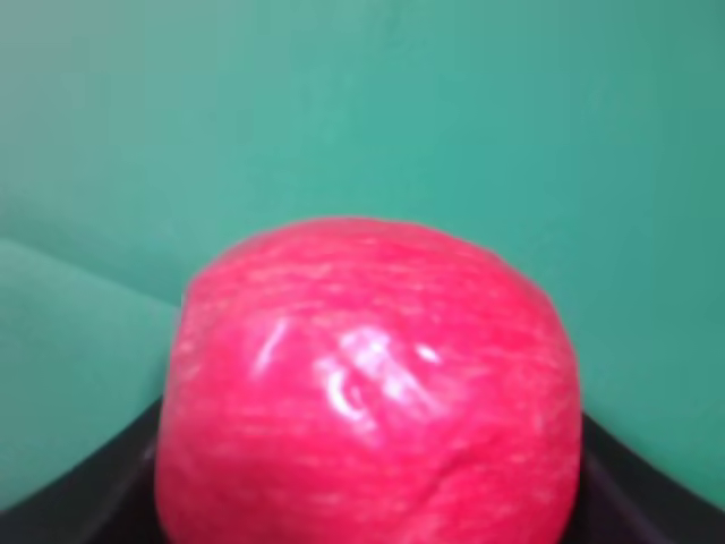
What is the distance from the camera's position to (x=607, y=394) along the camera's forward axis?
0.170 meters

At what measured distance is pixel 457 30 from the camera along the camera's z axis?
0.585 ft

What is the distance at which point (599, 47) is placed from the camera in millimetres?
179

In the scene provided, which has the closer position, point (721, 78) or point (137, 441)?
point (137, 441)

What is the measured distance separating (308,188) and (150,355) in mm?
69

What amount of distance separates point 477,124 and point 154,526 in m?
0.140

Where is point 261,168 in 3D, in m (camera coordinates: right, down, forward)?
(-0.031, -0.029, 0.174)

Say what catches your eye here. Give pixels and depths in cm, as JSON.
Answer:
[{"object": "apple", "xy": [369, 387], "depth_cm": 7.0}]

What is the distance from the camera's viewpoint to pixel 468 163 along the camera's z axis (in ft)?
0.574

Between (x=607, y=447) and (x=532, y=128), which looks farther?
(x=532, y=128)

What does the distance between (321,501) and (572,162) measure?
14.3 centimetres

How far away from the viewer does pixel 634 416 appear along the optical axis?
169 millimetres

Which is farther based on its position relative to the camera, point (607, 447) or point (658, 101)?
point (658, 101)

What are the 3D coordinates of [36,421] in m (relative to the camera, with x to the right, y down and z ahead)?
(-0.095, 0.047, 0.166)

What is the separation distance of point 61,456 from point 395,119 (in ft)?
0.466

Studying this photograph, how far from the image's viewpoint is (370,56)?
17.7 centimetres

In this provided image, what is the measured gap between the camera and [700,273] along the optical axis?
0.569ft

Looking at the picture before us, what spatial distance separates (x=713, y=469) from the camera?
16.8 cm
